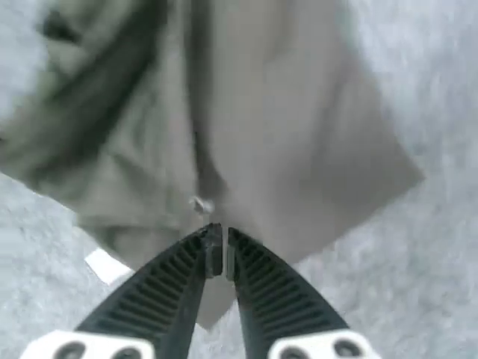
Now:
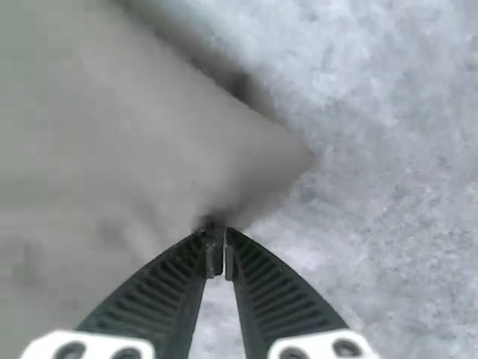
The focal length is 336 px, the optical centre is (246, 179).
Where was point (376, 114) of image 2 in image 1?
[444, 160]
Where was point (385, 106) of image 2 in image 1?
[451, 156]
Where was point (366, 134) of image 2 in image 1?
[435, 171]
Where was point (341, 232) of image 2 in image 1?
[400, 232]
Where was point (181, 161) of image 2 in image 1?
[321, 163]
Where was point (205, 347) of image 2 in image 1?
hidden
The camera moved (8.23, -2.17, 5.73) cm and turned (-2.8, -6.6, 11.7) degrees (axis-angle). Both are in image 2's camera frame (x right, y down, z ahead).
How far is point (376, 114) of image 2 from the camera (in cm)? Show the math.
In image 1: (444, 160)
Lens distortion: small
With the camera's turn undone = (444, 160) rotated by (2.8, 6.6, -11.7) degrees = (491, 94)
Shift in x = 491 − 376 = 115 px
Pixels from centre = 491 − 246 = 245 px
Depth = (focal length × move right − pixels from centre × move ahead) / shift = (336 × 8.23 − 245 × 5.73) / 115 = (2765.28 − 1403.85) / 115 = 1361.43 / 115 = 11.8 cm
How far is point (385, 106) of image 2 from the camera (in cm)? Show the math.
In image 1: (451, 156)
Lens distortion: small
With the camera's turn undone = (451, 156) rotated by (2.8, 6.6, -11.7) degrees = (498, 88)
Shift in x = 498 − 385 = 113 px
Pixels from centre = 498 − 246 = 252 px
Depth = (focal length × move right − pixels from centre × move ahead) / shift = (336 × 8.23 − 252 × 5.73) / 113 = (2765.28 − 1443.96) / 113 = 1321.32 / 113 = 11.7 cm
